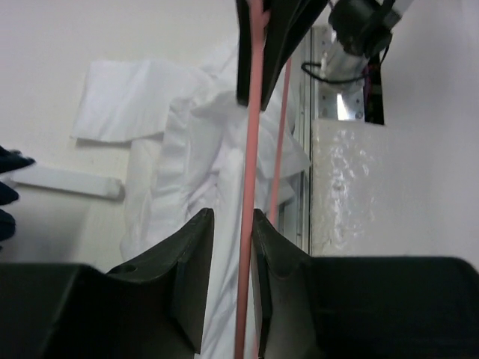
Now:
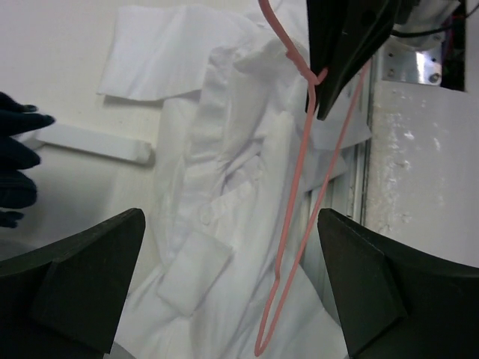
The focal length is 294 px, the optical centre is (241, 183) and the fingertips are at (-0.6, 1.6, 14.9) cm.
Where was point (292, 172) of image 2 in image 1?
[244, 198]
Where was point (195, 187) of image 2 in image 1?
[162, 216]
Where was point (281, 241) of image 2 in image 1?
[238, 259]
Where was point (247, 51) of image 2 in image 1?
[201, 101]
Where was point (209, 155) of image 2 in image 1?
[173, 188]
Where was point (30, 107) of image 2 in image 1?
[16, 152]
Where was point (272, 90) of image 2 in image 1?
[224, 131]
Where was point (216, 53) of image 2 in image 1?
[175, 102]
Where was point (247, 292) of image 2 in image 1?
[210, 306]
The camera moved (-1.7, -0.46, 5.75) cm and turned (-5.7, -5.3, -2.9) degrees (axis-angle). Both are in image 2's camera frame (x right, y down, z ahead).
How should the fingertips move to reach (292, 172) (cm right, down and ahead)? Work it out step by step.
In image 1: (244, 198)
Lens distortion: small
With the camera's turn undone = (244, 198) rotated by (5.7, 5.3, 2.9) degrees = (271, 170)
Disparity in x = 271 - 292 = -21 px
Pixels from centre = 271 - 241 = 30 px
Depth = (focal length * move right - pixels from centre * move ahead) / disparity = (294 * (-1.7) - 30 * 5.75) / (-21) = (-499.8 - 172.5) / (-21) = -672.3 / (-21) = 32.0 cm
Right of the camera = (x - centre x) * depth / focal length = (292 - 241) * 32.0 / 294 = 5.6 cm
Down from the camera = (y - centre y) * depth / focal length = (172 - 183) * 32.0 / 294 = -1.2 cm
Offset = (right, down, depth) - fingertips = (5.6, -1.2, 32.0) - (-0.6, 1.6, 14.9) = (6.2, -2.8, 17.1) cm
Is that point where the fingertips would close? no
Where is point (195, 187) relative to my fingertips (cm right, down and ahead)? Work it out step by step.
In image 1: (162, 216)
Lens distortion: small
With the camera's turn undone = (162, 216) rotated by (5.7, 5.3, 2.9) degrees = (190, 183)
Disparity in x = 190 - 195 = -5 px, too small to triangulate
Estimated depth ≈ 34.5 cm
Right of the camera = (x - centre x) * depth / focal length = (195 - 241) * 34.5 / 294 = -5.4 cm
Down from the camera = (y - centre y) * depth / focal length = (187 - 183) * 34.5 / 294 = 0.5 cm
Offset = (right, down, depth) - fingertips = (-5.4, 0.5, 34.5) - (-0.6, 1.6, 14.9) = (-4.8, -1.1, 19.6) cm
Is that point where the fingertips would close? no
